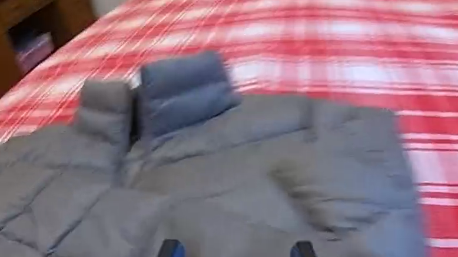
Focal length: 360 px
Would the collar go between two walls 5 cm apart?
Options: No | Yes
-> No
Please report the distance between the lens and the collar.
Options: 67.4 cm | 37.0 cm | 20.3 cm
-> 37.0 cm
